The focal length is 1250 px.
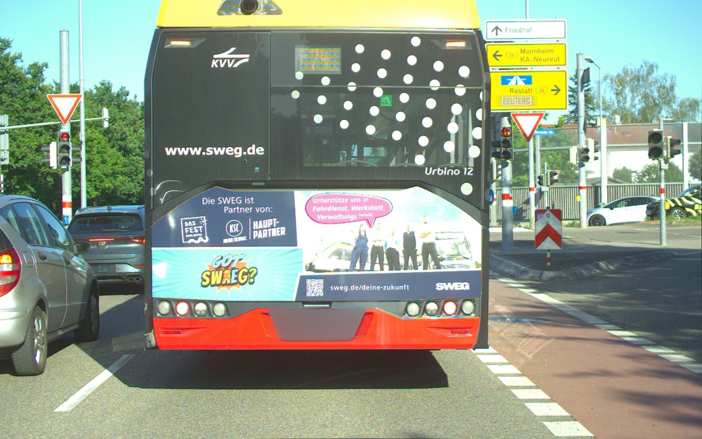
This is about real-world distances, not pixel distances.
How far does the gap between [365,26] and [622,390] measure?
3548 mm

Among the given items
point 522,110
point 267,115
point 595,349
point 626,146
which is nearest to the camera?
point 267,115

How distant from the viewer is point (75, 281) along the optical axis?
39.2 feet

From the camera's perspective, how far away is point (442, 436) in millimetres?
8129

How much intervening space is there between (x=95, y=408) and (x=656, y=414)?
13.4 ft

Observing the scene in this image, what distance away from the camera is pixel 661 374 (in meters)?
11.0

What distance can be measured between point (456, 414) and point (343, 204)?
5.64ft

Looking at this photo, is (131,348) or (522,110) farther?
(522,110)

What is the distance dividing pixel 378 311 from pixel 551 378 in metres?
2.26

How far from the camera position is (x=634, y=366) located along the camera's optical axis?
11.5m

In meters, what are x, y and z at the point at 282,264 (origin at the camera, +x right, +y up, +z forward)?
(-0.48, -0.36, 9.08)

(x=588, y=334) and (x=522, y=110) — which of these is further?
(x=522, y=110)

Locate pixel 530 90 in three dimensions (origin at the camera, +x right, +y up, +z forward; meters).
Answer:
(4.45, 3.04, 30.65)

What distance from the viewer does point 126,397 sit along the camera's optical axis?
31.6 ft

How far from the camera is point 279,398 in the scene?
9497 millimetres

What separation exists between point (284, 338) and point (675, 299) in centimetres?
1121

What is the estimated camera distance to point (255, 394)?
9.74 meters

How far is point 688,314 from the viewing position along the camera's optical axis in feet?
54.1

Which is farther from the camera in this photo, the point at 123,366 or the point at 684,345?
the point at 684,345

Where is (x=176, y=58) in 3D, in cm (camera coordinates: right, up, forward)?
(-125, 112, 907)

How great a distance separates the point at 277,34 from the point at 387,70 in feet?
2.72

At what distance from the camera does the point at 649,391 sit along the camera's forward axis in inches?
397

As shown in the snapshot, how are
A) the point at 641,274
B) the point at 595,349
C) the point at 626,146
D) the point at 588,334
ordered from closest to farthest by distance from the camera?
the point at 595,349, the point at 588,334, the point at 641,274, the point at 626,146
